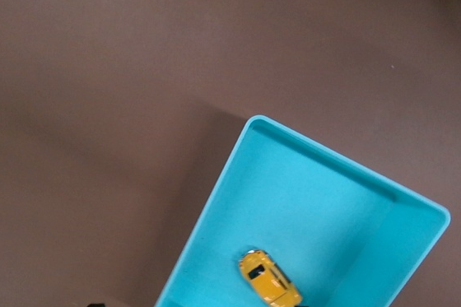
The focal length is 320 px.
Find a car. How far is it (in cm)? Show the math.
Location: (267, 280)
Edge pixels: (256, 291), (281, 271)
Apparent span = sqrt((281 - 256)^2 + (291 - 271)^2) = 32 px
True span: about 4.6 cm
Distance = focal length * true span / apparent span = 320 * 4.6 / 32 = 46.0 cm
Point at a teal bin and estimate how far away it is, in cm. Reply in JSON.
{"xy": [348, 233], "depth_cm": 44.8}
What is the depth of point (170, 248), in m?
0.470
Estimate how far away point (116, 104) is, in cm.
42.6
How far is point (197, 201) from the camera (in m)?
0.450
